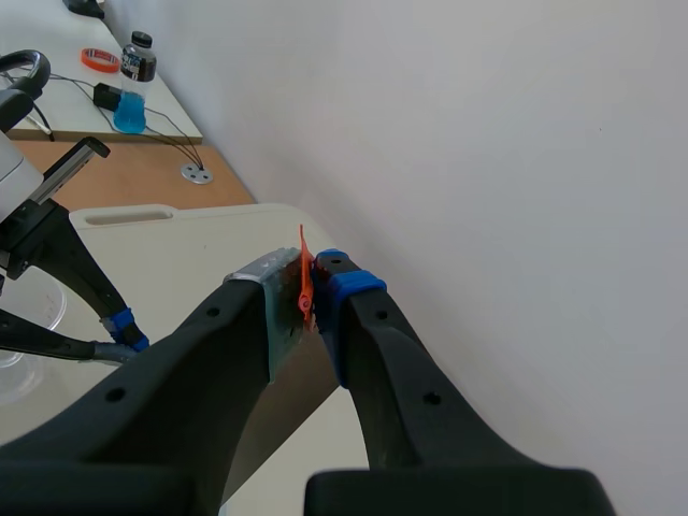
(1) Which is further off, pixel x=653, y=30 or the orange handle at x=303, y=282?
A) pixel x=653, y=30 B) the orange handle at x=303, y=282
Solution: A
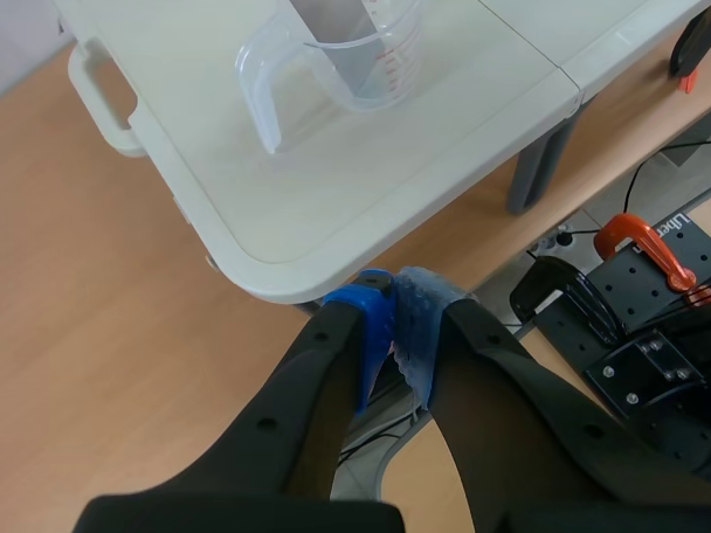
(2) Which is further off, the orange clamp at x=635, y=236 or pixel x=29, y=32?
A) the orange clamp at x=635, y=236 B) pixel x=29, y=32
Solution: B
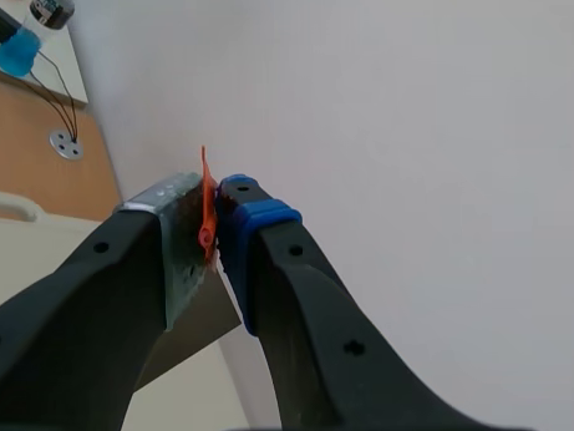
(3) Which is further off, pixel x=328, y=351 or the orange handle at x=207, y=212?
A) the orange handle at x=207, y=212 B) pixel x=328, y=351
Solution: A
